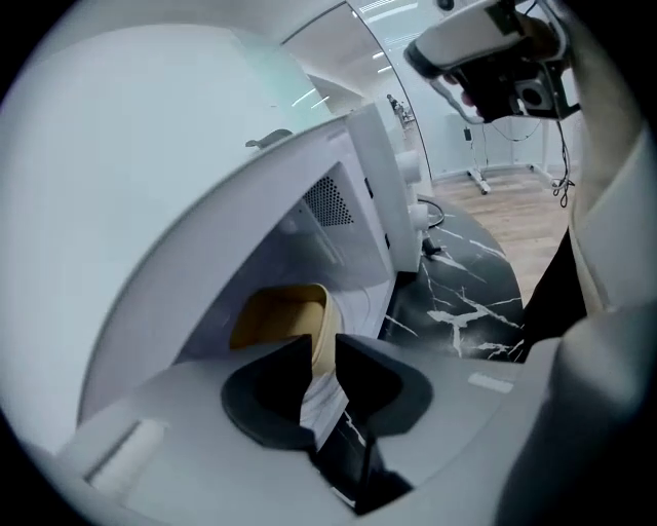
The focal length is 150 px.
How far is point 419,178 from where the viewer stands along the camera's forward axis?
5.92 inches

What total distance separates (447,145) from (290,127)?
5.446 feet

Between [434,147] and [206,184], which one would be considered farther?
[434,147]

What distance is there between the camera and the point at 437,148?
1292mm

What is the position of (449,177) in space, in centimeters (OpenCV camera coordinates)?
(146.9, -101.8, 144.7)

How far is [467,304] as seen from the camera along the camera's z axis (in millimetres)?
174

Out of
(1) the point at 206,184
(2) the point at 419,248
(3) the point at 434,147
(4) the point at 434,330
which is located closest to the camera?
(4) the point at 434,330

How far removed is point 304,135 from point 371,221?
0.107m

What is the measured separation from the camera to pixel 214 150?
541 mm

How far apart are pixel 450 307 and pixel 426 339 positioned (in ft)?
0.194

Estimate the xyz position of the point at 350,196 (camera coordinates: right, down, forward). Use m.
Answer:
(0.022, -0.062, 0.141)

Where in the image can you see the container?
(276, 318)

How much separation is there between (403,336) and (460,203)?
65.60 inches

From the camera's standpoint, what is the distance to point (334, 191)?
14.3 cm

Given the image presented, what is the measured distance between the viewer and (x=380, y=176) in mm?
143

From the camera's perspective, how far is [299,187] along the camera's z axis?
89 mm

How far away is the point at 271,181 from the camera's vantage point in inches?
2.92

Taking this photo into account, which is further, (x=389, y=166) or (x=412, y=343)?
(x=412, y=343)
